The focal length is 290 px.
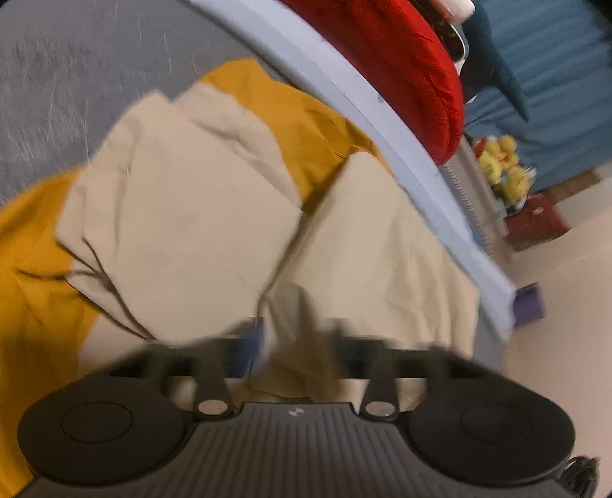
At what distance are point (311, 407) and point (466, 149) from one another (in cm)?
131.3

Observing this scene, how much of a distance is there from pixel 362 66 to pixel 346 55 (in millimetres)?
39

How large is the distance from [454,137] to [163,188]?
65.6 centimetres

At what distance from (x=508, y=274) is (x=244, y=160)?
1640 millimetres

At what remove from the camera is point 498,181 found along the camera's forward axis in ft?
3.539

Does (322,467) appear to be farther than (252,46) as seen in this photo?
No

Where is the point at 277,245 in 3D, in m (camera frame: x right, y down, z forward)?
(-0.015, -0.007, 0.209)

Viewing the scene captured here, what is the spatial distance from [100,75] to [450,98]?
0.605 m

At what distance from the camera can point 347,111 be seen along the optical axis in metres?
0.427

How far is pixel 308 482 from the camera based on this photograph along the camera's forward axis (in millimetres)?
39

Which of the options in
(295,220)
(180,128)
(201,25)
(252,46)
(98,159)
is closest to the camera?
(98,159)

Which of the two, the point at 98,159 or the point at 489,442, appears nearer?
the point at 489,442

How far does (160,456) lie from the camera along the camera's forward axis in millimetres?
40

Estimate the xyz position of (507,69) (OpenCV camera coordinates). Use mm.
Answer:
(579, -513, 495)

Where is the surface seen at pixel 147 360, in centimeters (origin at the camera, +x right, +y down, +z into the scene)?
(-4.9, 3.4, 7.8)

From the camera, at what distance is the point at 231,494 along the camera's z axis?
35 mm

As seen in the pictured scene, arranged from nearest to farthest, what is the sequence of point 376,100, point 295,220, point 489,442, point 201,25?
point 489,442 < point 295,220 < point 201,25 < point 376,100

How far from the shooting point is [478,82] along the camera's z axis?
58.6cm

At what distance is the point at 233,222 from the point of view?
18.8 centimetres

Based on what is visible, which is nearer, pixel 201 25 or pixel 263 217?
pixel 263 217

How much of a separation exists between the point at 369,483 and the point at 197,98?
25.1 cm

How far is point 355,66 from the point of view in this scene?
486 millimetres

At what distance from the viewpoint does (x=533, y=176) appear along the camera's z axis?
129.2 centimetres
